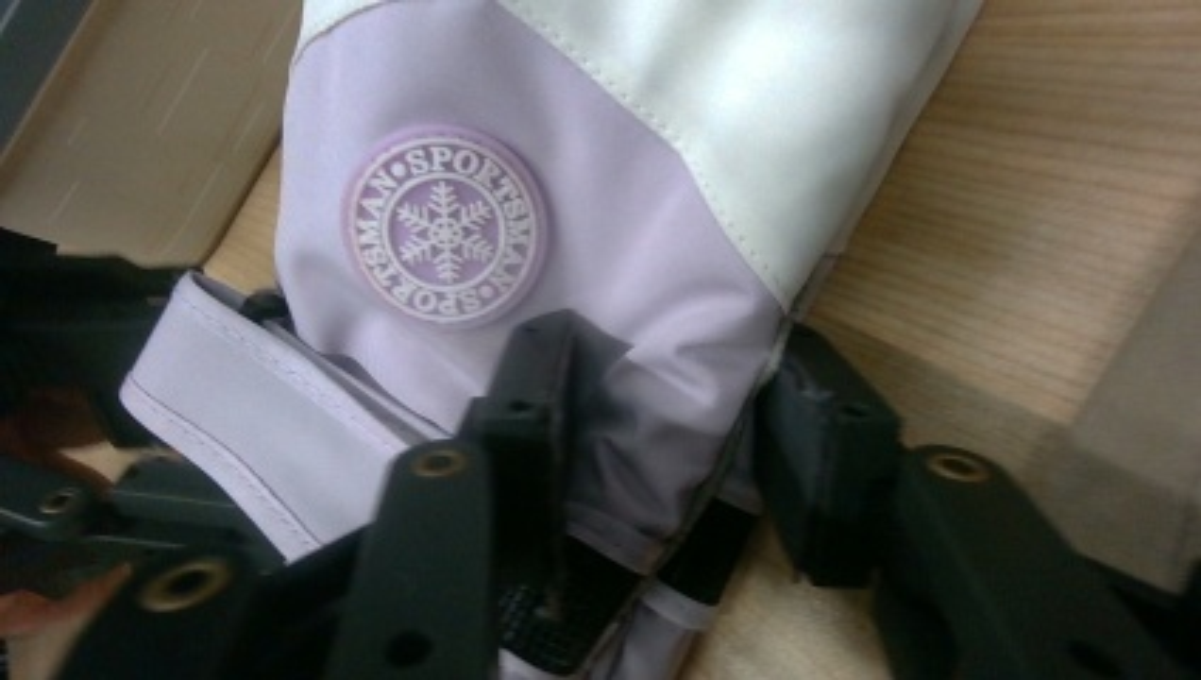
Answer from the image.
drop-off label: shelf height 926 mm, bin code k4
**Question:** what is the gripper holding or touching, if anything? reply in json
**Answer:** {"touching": "pale purple and white fabric item"}

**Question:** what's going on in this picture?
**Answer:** a dark gripper is reaching around a pale purple and white fabric item with a round logo on it, lying on a wood-grain surface.

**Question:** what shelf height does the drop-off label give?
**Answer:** the label gives a shelf height of 926 mm.

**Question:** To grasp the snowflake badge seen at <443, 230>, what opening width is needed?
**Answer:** 1.3 in.

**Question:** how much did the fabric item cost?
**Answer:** can't tell from the photo

